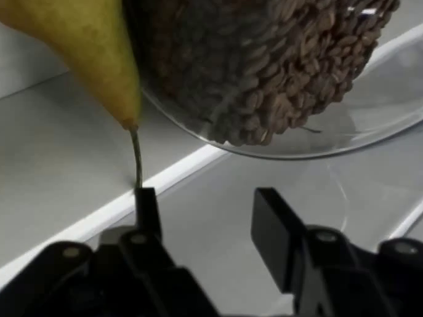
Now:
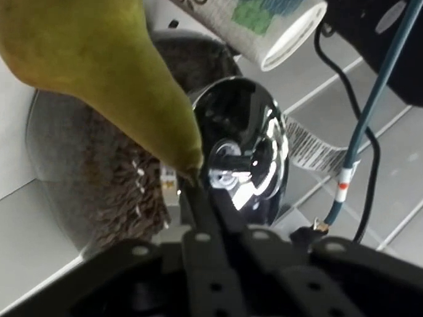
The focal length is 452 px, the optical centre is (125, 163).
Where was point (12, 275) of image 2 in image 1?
[69, 181]
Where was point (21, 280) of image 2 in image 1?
[87, 190]
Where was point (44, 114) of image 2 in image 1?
out of view
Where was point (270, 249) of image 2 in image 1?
on the gripper
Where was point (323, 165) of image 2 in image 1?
out of view
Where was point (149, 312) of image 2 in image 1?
on the gripper
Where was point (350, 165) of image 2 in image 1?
out of view
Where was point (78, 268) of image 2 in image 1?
on the gripper
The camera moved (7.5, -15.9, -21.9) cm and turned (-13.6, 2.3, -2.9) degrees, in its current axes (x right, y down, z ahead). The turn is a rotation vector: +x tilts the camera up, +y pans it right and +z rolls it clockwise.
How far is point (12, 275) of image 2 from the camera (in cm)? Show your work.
Same point in image 1: (69, 181)
Lens distortion: small
Without the rotation = (69, 181) rotated by (13.6, -2.3, 2.9) degrees = (51, 69)
Shift in y = 69 - 275 = -206 px
Pixels from centre = 69 - 163 = -94 px
Depth = (focal length * move down - pixels from centre * move ahead) / shift = (452 * (-15.9) - (-94) * (-21.9)) / (-206) = (-7186.8 - 2058.6) / (-206) = -9245.4 / (-206) = 44.9 cm
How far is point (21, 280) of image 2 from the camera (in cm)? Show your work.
Same point in image 1: (87, 190)
Lens distortion: small
Without the rotation = (87, 190) rotated by (13.6, -2.3, 2.9) degrees = (69, 79)
Shift in y = 79 - 280 = -201 px
Pixels from centre = 79 - 163 = -84 px
Depth = (focal length * move down - pixels from centre * move ahead) / shift = (452 * (-15.9) - (-84) * (-21.9)) / (-201) = (-7186.8 - 1839.6) / (-201) = -9026.4 / (-201) = 44.9 cm
